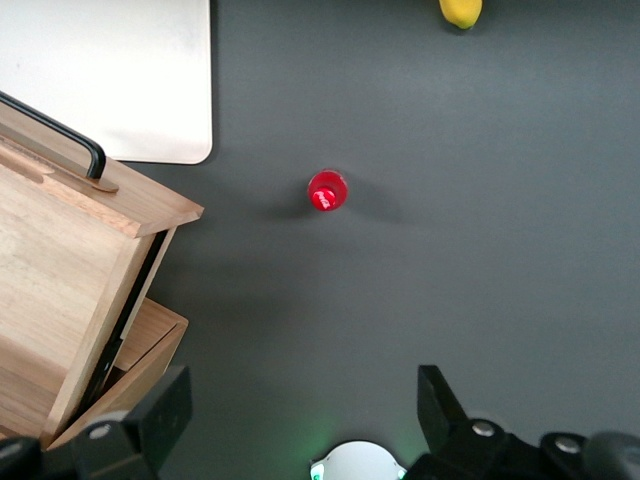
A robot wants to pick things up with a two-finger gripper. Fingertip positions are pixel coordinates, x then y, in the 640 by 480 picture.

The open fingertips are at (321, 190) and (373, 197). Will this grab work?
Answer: No

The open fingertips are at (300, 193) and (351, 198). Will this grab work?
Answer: Yes

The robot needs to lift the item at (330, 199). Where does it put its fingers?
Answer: [[324, 219], [327, 170]]

